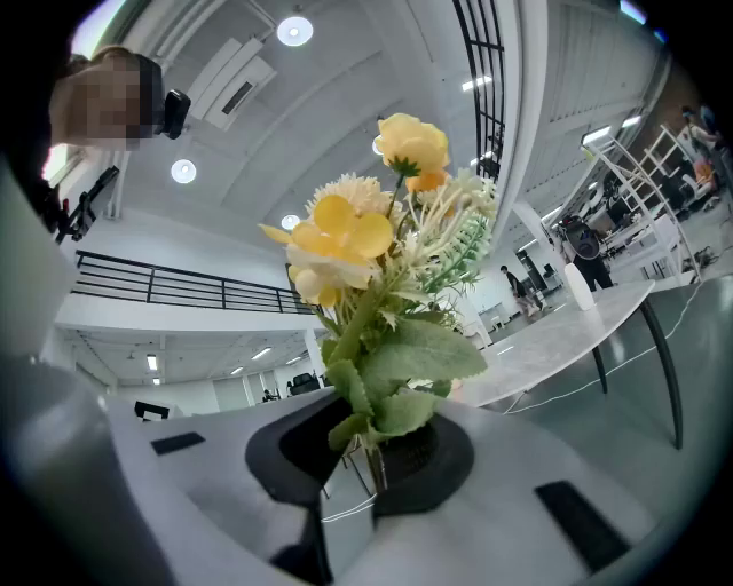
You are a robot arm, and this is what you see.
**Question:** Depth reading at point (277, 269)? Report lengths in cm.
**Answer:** roughly 478 centimetres

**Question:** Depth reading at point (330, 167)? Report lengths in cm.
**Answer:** roughly 419 centimetres

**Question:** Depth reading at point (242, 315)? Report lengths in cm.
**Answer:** roughly 320 centimetres

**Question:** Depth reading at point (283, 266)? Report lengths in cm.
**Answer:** roughly 501 centimetres

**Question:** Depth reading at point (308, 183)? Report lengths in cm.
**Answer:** roughly 433 centimetres

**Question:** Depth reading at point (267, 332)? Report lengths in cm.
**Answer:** roughly 365 centimetres

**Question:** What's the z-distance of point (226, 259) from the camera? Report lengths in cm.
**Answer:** roughly 350 centimetres

